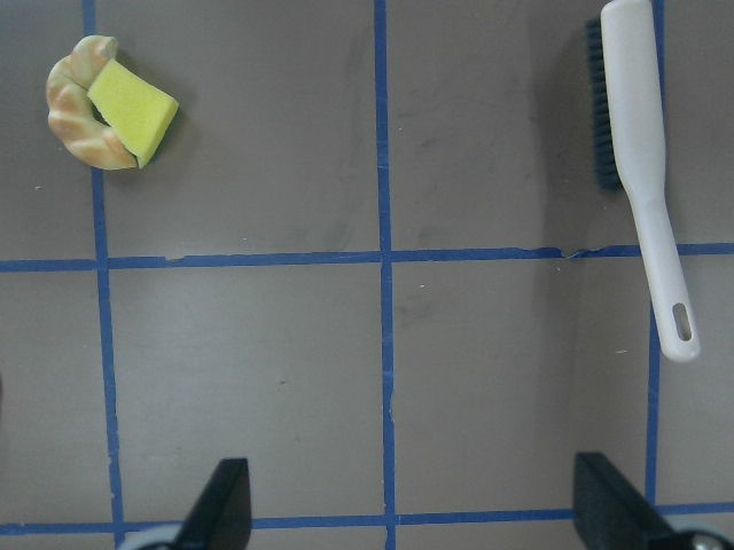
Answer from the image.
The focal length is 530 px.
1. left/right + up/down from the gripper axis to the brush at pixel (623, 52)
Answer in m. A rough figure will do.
0.18 to the right, then 0.20 up
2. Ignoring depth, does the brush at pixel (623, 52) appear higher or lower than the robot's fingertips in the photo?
higher
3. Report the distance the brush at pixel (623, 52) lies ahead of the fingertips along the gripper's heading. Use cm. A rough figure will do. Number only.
26
